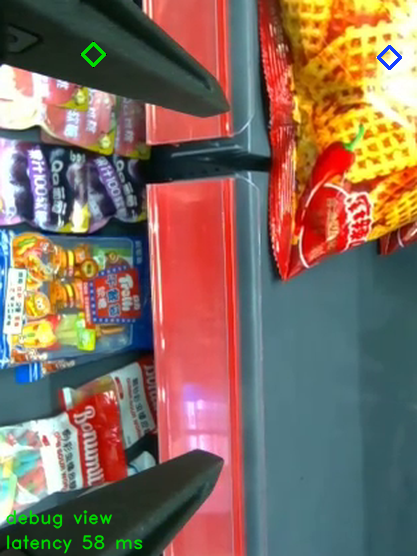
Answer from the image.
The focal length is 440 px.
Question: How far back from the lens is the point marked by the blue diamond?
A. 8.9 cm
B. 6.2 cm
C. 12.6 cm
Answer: C.

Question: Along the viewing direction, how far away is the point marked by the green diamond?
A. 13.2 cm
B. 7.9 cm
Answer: B.

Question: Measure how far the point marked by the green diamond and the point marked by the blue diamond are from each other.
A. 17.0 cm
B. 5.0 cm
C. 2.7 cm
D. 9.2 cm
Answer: D.

